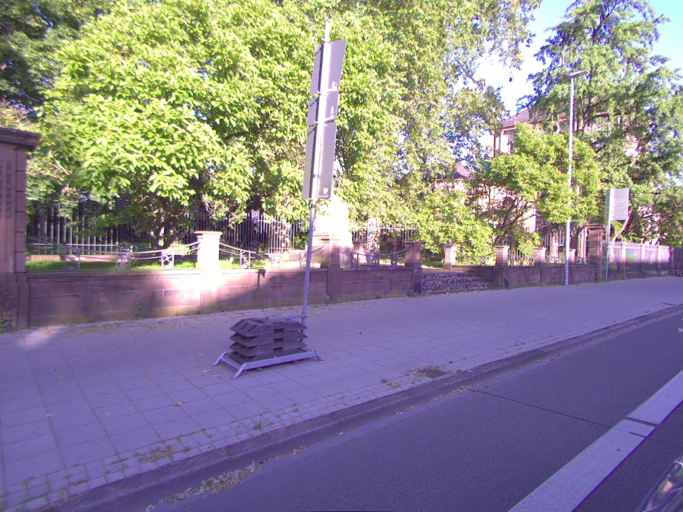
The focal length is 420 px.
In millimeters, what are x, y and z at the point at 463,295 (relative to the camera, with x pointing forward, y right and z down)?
(11993, 3471, 1088)

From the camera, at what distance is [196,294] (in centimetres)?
780

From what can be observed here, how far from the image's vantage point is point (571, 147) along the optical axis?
17441mm

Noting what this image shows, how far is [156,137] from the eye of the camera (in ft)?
19.5

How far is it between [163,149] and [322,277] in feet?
15.4

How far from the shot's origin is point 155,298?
289 inches

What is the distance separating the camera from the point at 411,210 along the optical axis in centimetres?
3718

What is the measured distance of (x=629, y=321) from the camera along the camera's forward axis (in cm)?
895

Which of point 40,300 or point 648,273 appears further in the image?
point 648,273

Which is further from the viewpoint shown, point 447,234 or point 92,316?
point 447,234

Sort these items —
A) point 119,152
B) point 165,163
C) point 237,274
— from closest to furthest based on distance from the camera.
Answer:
point 119,152 < point 165,163 < point 237,274

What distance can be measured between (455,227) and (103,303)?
1513cm

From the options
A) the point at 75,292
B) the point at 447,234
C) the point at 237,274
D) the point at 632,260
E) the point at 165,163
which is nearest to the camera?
the point at 165,163

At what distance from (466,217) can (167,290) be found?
14.7 meters

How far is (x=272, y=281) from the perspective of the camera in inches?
348

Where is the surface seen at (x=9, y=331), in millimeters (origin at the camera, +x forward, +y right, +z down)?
(5905, -4574, 1003)

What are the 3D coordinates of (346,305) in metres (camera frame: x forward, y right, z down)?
(9.37, 0.12, 1.05)

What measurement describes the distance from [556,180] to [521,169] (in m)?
1.41

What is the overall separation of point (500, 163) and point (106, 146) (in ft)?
54.1

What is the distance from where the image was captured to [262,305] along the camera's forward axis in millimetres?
8691

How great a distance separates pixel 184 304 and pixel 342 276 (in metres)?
3.70

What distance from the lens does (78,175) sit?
20.8ft

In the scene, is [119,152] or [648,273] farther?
[648,273]
